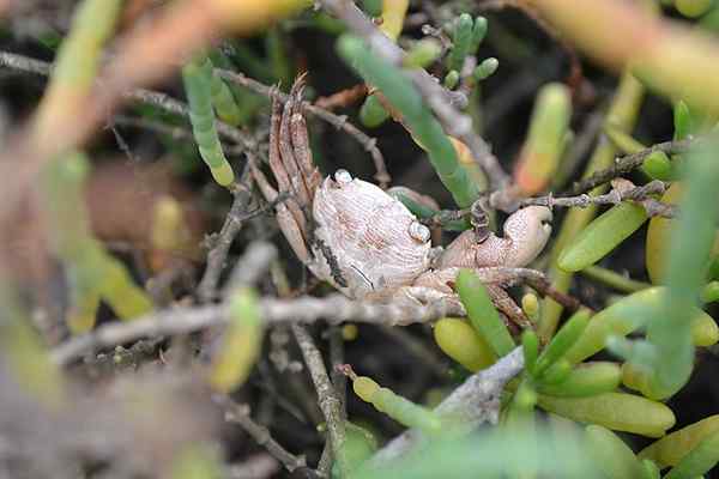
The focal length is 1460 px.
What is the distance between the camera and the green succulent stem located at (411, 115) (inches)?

8.2

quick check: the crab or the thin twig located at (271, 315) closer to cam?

thin twig

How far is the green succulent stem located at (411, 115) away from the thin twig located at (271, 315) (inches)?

1.4

